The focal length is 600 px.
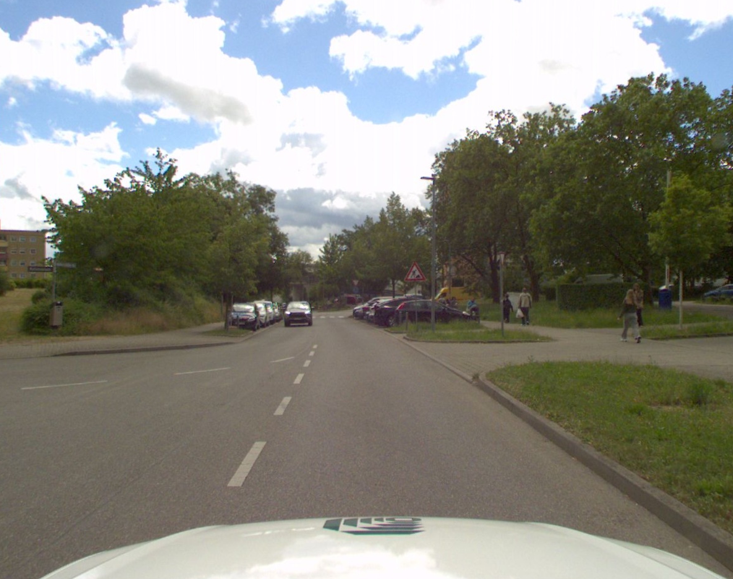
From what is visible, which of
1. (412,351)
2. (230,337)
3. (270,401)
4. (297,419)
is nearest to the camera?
(297,419)

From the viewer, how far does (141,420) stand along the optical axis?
7633mm

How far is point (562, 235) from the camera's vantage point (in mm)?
34703

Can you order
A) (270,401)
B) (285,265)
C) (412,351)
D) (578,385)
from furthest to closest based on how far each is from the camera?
1. (285,265)
2. (412,351)
3. (270,401)
4. (578,385)

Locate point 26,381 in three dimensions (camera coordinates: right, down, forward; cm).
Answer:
(-667, 179, 1173)

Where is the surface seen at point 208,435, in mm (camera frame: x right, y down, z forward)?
(-1766, 1611, 6693)

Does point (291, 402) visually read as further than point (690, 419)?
Yes

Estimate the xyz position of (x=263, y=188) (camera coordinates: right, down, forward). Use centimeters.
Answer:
(-1151, -1105, 6667)

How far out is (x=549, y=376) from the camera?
875 centimetres

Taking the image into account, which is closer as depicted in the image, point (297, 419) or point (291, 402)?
point (297, 419)

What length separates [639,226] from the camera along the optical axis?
31.4m

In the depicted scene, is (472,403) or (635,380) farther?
(635,380)

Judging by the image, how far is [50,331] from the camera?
21275 millimetres

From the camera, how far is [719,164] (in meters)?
30.4

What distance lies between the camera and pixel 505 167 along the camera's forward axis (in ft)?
169

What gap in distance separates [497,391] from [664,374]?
3226mm

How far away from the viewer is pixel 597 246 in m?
36.2

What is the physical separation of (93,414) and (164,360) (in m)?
7.85

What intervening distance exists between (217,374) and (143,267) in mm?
16928

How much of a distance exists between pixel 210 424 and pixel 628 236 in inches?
1338

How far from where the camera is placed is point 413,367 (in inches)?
508

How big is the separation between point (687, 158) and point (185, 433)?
115 feet

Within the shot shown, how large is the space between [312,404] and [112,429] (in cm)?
262
